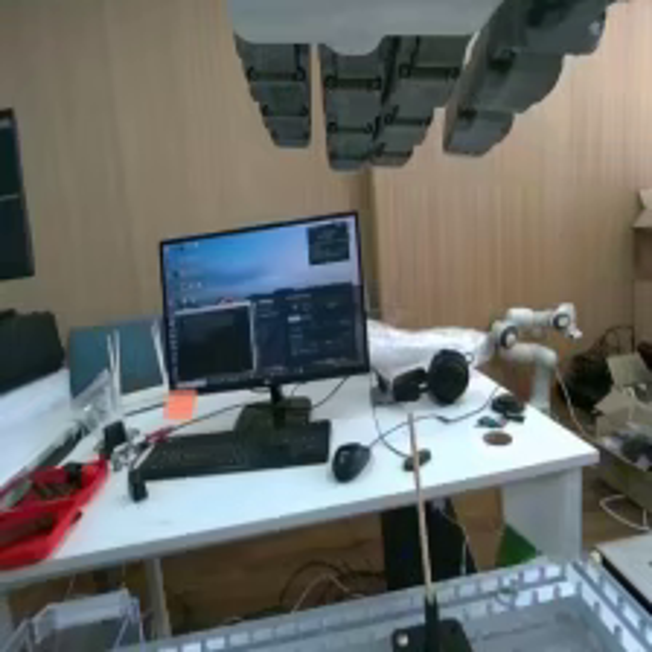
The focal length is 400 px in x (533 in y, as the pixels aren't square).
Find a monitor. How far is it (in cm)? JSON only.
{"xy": [266, 312], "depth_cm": 103.2}
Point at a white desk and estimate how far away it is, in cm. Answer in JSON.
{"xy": [219, 513], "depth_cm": 71.7}
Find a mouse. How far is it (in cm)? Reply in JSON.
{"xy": [350, 461], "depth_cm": 76.9}
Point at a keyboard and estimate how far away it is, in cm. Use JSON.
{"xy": [234, 449], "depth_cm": 89.6}
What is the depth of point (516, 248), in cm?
268.9
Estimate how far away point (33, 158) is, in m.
2.39
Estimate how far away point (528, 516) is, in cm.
77.5
